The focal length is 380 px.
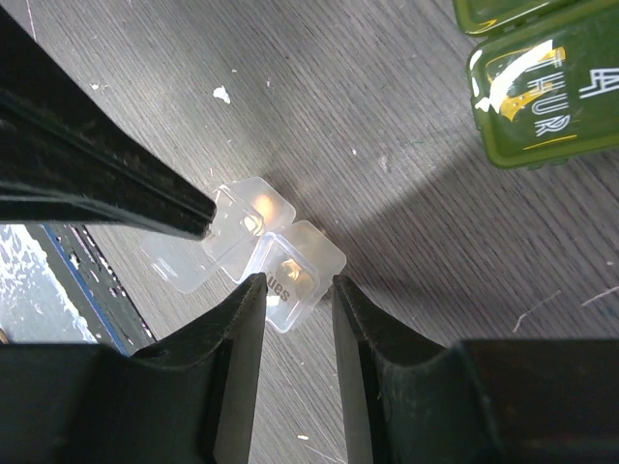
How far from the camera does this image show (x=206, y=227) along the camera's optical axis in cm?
12.5

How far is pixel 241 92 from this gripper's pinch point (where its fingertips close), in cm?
8.1

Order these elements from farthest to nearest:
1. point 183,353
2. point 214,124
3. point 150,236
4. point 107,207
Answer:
1. point 150,236
2. point 214,124
3. point 107,207
4. point 183,353

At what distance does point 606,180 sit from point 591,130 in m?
0.029

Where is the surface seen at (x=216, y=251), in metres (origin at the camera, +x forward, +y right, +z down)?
(0.168, -0.039, 0.007)

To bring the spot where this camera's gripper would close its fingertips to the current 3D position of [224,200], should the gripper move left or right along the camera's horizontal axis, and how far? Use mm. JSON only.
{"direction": "left", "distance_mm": 30}

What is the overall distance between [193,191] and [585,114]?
100 millimetres

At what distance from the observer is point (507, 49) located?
7.7 centimetres

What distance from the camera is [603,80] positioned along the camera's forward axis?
0.070m

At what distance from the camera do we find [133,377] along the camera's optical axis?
0.142 ft

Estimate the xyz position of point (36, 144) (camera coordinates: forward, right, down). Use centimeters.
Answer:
(8.5, -6.1, -2.1)

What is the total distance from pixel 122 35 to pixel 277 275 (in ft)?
0.485

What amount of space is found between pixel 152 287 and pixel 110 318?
93mm

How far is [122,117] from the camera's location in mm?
213

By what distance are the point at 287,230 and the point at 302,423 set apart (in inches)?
4.84

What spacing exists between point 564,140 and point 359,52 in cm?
6.9

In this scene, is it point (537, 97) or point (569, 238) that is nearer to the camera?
point (537, 97)

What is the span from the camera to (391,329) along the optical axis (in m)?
0.089

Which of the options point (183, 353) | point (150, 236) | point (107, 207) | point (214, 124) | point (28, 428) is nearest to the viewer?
point (28, 428)

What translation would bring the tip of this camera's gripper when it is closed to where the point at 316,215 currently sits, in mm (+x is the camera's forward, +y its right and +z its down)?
(4, 7, -26)

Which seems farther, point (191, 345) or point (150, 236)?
point (150, 236)

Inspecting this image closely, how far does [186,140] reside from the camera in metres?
0.186

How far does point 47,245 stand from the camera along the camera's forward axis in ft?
1.143

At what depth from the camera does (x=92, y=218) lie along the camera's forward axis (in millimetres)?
123

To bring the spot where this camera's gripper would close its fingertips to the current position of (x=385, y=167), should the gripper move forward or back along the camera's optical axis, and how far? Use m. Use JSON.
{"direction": "back", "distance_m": 0.021}

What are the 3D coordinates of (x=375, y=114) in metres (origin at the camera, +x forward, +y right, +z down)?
(0.124, 0.023, -0.040)

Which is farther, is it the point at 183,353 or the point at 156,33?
the point at 156,33
